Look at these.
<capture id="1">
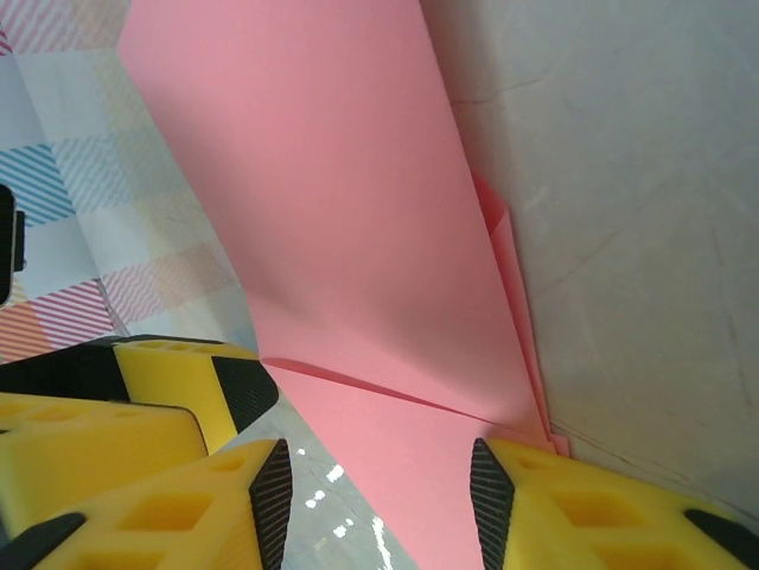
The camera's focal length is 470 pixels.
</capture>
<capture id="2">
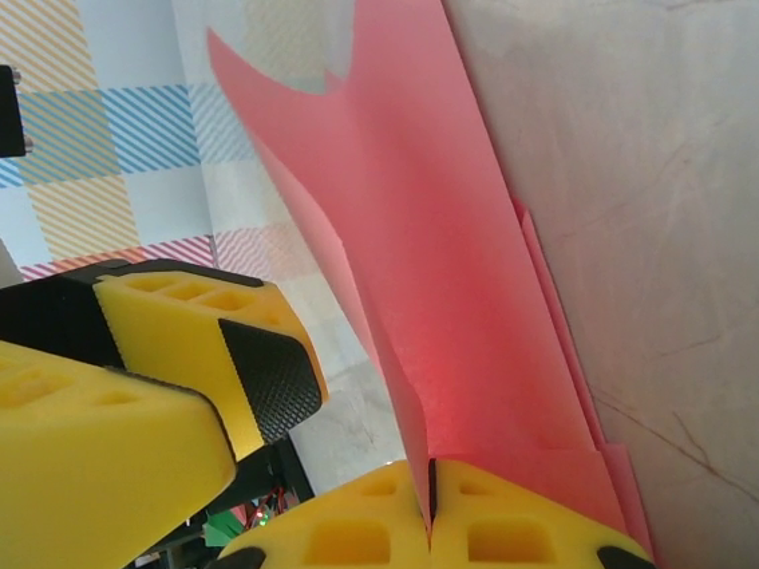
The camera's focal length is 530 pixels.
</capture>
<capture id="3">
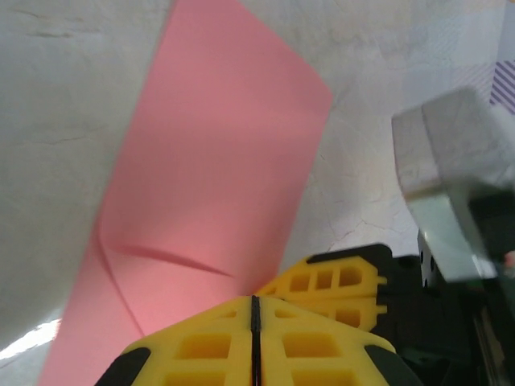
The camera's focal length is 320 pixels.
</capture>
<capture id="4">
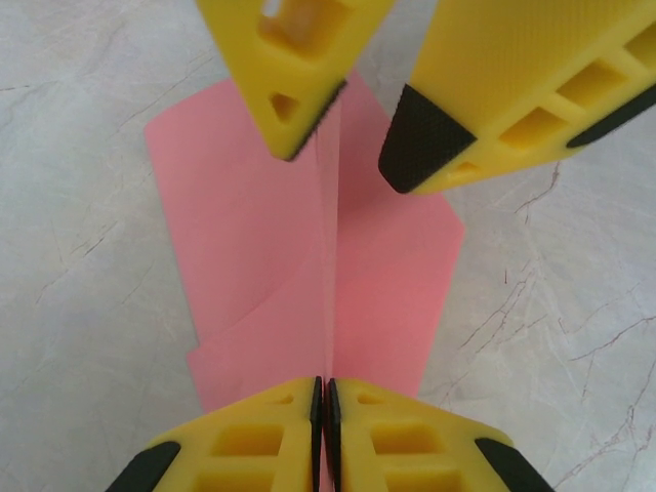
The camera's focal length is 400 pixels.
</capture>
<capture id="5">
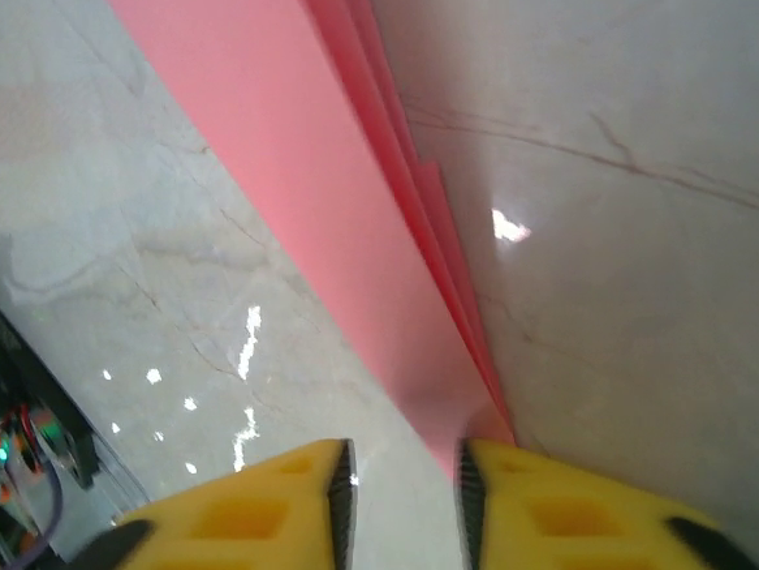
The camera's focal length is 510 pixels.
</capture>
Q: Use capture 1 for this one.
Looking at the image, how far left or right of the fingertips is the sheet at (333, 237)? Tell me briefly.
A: Should be 0.011 m to the left.
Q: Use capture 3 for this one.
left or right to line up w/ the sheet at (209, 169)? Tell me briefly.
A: For the sheet at (209, 169), it's left.
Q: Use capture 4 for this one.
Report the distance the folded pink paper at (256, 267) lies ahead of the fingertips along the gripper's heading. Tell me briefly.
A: 0.057 m more.
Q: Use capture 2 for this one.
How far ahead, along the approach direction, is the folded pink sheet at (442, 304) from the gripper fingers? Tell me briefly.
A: That'd be 0.025 m.
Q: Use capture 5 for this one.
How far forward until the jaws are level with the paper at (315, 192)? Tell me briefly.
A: 0.011 m forward.
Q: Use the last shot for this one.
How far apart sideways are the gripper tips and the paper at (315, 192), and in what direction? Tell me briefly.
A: 0.015 m to the left, roughly.
